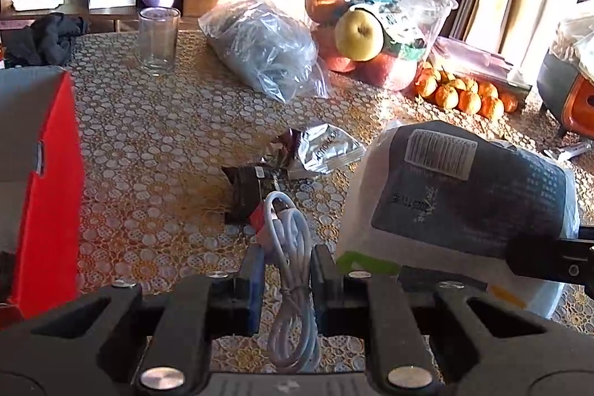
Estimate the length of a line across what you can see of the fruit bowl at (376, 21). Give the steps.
Real span ≈ 19.6 cm
Edges: (305, 1), (432, 45)
Span in pixels = √((432 − 305)² + (45 − 1)²) = 134 px
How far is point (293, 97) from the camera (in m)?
0.535
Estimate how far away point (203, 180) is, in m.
0.382
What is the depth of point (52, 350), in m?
0.061
